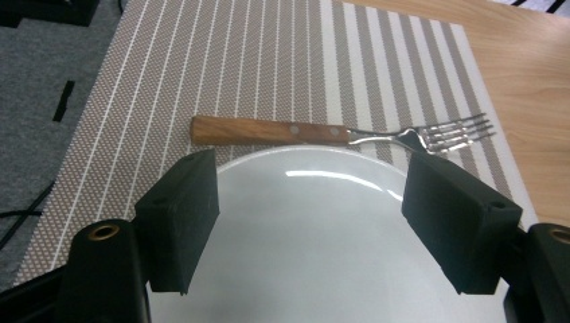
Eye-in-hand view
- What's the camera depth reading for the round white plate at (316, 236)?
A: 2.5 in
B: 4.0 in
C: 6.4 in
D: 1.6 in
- C
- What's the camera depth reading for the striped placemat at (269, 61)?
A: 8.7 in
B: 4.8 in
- A
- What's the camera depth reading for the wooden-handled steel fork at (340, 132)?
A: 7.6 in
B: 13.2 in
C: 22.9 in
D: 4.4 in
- A
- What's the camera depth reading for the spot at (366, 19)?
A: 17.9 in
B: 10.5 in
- B
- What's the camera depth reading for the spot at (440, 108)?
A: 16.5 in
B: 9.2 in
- B
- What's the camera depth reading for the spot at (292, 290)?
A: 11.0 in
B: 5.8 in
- B
